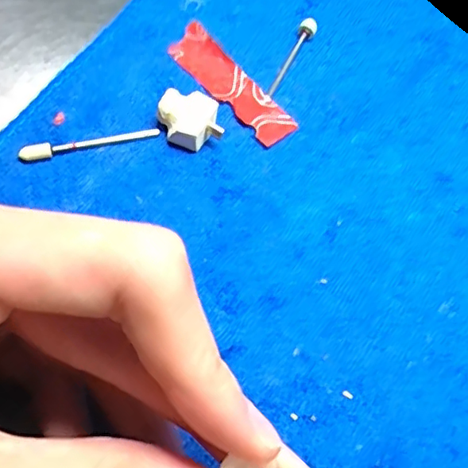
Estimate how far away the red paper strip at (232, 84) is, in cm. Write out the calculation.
Endpoints: (182, 36), (283, 139)
True span ≈ 5.2 cm
Span in the image = sqrt((283 - 182)^2 + (139 - 36)^2) = 144 px
Focal length ≈ 580 px
Depth = focal length * true span / span in the image = 580 * 5.2 / 144 = 20.9 cm
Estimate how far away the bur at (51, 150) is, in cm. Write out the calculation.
Endpoints: (17, 156), (160, 131)
True span ≈ 5.0 cm
Span in the image = sqrt((160 - 17)^2 + (156 - 131)^2) = 145 px
Depth = focal length * true span / span in the image = 580 * 5.0 / 145 = 20.0 cm
